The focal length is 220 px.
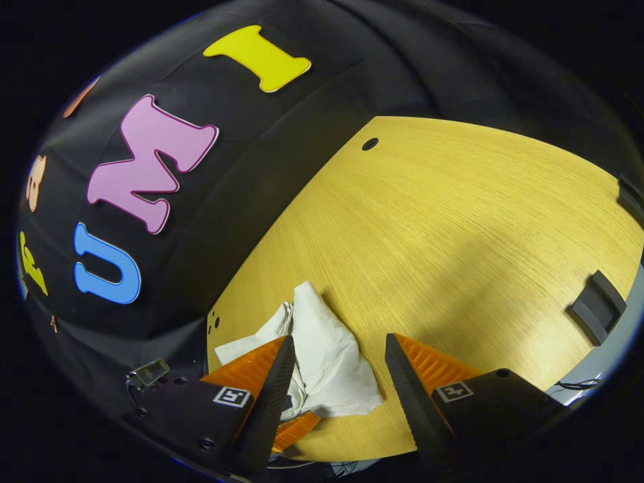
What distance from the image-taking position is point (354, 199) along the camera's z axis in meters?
0.452

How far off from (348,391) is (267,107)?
2.334 ft

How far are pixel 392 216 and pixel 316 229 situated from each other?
0.669ft

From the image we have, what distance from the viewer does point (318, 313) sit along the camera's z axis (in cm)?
29.3

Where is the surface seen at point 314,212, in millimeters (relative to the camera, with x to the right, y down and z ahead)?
(-20, -86, 553)

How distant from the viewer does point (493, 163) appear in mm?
234

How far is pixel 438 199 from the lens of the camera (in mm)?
290

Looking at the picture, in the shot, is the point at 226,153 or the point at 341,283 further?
the point at 226,153

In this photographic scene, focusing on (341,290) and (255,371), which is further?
(341,290)

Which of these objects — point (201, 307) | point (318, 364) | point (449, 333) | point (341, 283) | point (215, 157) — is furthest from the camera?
point (201, 307)

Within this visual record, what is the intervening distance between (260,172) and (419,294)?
0.553 m

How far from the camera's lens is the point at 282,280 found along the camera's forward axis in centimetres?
50.1

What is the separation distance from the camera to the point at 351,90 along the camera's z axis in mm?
500

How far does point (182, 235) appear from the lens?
578 mm

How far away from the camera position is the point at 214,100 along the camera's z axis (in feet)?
1.313

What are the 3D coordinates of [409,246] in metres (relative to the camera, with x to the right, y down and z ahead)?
(0.125, 0.008, 0.290)

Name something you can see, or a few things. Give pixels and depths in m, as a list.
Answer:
- trousers (324, 355): 0.262 m
- counter (441, 221): 0.268 m

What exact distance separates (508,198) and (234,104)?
63.7cm
